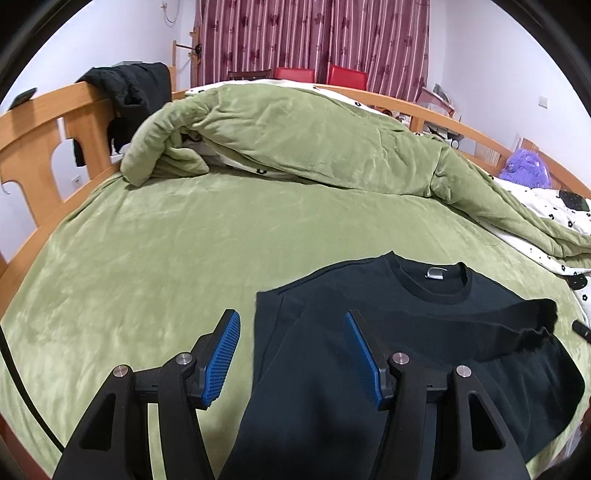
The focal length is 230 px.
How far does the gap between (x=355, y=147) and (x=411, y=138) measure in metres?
0.211

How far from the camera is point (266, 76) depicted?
5.188ft

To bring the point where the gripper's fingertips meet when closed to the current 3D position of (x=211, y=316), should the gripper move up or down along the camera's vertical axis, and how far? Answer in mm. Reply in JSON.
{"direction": "down", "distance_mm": 39}

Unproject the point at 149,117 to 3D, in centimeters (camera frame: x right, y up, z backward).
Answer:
(-36.8, 36.1, -42.1)

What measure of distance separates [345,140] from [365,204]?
0.208 m

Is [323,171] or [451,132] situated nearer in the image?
[323,171]

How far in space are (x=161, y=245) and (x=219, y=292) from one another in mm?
159

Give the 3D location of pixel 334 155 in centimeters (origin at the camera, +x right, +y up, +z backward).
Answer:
(10.8, 26.1, -53.4)

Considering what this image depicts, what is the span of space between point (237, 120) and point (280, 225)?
1.032ft

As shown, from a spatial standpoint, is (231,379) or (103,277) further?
(103,277)

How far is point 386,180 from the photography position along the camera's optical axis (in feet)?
1.781

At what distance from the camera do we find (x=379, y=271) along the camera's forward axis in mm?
320

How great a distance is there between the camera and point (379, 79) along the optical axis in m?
1.605

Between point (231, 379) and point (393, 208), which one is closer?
point (231, 379)

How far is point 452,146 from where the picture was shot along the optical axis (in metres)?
1.525

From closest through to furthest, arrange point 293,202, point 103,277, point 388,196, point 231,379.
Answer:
point 231,379
point 103,277
point 293,202
point 388,196

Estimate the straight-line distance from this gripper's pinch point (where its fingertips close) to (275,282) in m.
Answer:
0.182

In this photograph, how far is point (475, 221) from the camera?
509 millimetres

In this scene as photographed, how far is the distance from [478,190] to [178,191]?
813 millimetres

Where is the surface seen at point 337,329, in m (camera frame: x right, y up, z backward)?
(0.048, -0.076, -0.229)

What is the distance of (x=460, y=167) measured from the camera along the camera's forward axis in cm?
49.4

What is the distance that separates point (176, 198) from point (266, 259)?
0.302 m

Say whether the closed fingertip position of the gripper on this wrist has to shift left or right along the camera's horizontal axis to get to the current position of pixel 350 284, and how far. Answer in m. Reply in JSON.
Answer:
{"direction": "right", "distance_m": 0.079}

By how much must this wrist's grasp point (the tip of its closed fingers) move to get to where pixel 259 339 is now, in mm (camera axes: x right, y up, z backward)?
(-34, -51, -96)

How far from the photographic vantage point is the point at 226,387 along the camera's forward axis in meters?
0.200

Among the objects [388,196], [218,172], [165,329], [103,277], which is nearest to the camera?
[165,329]

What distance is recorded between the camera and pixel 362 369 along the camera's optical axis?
0.080 metres
